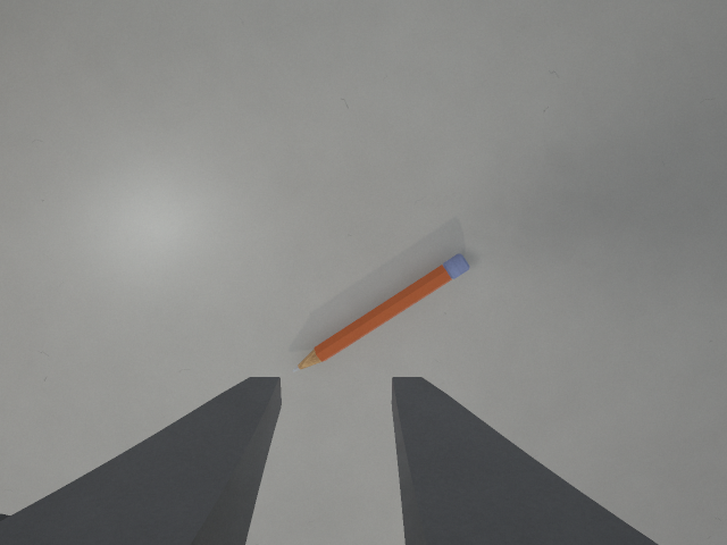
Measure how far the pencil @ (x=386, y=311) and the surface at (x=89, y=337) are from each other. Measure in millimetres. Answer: around 151mm
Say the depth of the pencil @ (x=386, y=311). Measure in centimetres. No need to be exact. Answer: around 20cm
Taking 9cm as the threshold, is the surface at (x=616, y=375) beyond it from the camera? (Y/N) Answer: Y
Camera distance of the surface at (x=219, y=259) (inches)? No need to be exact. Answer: around 8in
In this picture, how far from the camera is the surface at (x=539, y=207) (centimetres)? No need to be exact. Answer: around 20cm
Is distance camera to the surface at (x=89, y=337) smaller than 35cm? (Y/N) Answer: Y
